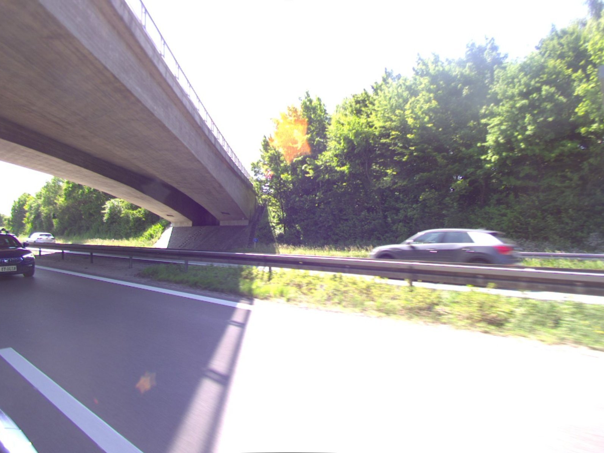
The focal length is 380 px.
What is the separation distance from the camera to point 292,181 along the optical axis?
36.7 meters

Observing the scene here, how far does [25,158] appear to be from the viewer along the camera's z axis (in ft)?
78.3

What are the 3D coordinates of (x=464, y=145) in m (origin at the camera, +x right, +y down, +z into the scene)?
(12.31, -5.98, 28.96)

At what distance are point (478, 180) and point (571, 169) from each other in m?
7.02

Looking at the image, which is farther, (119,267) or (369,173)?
(369,173)

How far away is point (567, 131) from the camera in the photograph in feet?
77.0

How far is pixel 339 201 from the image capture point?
3616 cm

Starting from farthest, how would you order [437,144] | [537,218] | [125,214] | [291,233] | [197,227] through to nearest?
1. [125,214]
2. [197,227]
3. [291,233]
4. [437,144]
5. [537,218]

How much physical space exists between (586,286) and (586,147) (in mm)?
26615

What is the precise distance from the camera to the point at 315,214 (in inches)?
1426

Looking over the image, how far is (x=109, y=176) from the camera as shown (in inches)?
1238

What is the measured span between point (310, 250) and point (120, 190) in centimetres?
1962

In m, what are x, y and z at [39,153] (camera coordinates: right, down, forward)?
(-16.13, -4.35, 22.67)

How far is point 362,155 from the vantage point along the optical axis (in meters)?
35.7

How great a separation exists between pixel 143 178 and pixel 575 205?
36320mm

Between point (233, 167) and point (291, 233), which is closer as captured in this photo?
point (233, 167)

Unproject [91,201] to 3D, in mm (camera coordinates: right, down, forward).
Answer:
(-38411, -4493, 67433)

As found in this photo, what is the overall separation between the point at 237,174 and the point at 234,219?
12.0 m

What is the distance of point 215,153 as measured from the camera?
90.3ft

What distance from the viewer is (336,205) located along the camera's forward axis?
35422mm

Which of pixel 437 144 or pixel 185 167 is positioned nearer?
pixel 185 167

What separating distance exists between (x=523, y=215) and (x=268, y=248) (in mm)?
23140

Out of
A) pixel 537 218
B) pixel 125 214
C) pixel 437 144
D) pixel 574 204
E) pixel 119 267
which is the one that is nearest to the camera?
pixel 119 267
